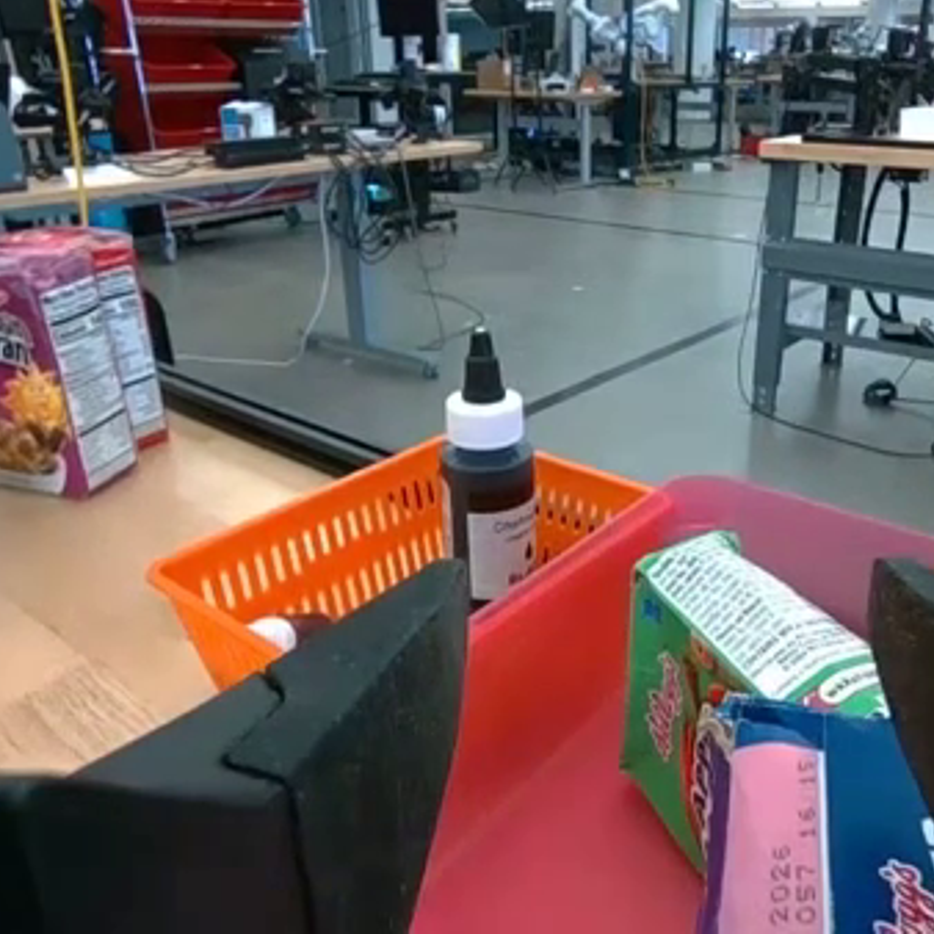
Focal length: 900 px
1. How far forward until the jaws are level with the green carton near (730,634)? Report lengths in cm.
9.3 cm.
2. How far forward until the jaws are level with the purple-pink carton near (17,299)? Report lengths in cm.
32.9 cm.
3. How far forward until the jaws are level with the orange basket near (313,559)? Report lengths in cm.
20.3 cm.
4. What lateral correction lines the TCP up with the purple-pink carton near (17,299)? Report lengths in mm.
Left: 282 mm.
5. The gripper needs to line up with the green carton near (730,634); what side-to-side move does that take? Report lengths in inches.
Right: 1.0 in.
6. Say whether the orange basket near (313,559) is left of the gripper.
Yes.
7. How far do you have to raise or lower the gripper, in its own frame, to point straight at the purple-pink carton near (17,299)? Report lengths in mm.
Down: 30 mm.
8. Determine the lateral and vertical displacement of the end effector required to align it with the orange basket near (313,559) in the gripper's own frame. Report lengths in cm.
Left: 11.1 cm, down: 10.4 cm.
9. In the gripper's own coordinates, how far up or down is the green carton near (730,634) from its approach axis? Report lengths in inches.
Down: 2.6 in.
